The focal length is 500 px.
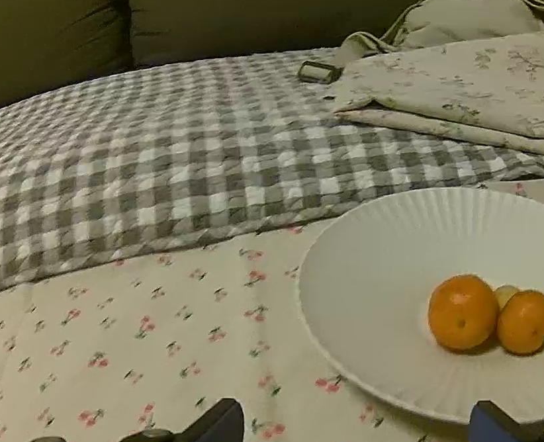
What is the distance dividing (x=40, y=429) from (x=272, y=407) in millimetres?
155

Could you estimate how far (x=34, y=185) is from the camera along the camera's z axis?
44.0 cm

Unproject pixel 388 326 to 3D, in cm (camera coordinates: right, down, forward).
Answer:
(6.9, 6.3, 28.6)

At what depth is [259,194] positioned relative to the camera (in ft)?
1.362

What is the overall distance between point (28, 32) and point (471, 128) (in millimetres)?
831

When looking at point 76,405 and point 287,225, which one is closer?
point 76,405

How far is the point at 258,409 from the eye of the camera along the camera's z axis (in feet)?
0.859

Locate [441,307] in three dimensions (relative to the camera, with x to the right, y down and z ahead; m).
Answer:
(0.094, 0.048, 0.262)

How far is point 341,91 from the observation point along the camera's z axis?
49.7 centimetres

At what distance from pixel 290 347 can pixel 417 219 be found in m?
0.135

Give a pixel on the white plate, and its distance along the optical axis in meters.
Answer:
(362, 259), 0.324 meters

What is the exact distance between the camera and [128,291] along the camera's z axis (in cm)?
37.7

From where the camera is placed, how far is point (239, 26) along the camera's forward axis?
0.835 metres

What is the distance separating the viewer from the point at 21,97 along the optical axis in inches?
33.78

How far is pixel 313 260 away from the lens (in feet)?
1.019

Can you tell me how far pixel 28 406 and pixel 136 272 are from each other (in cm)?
14.4

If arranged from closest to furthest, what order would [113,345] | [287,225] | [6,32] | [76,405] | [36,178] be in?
[76,405] → [113,345] → [287,225] → [36,178] → [6,32]

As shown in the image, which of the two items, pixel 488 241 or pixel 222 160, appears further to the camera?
pixel 222 160
